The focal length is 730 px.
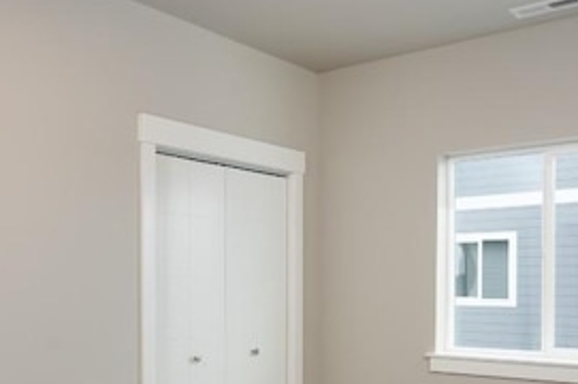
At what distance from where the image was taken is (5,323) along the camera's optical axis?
9.31 feet

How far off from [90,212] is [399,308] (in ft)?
6.51

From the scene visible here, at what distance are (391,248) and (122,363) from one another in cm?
183

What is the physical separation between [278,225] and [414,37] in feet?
4.26

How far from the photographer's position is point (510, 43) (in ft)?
13.5

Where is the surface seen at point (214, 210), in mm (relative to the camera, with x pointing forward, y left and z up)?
(4025, 417, -105)

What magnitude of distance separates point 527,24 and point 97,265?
8.30ft

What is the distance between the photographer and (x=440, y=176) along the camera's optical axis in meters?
4.33

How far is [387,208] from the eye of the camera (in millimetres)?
4464

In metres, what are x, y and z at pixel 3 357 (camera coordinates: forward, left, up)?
(2.81, 1.15, -0.66)

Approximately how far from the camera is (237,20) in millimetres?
3863

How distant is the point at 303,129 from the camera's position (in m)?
4.66

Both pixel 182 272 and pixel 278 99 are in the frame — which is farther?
pixel 278 99

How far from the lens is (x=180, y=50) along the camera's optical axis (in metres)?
3.81

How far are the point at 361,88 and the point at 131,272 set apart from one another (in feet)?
6.53

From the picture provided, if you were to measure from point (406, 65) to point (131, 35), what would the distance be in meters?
1.71

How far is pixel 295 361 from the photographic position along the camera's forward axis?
4436 mm

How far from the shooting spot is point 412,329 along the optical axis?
428 centimetres

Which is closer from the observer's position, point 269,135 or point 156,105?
point 156,105

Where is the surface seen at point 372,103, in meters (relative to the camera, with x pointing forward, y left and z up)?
(4.60, -0.49, 0.52)
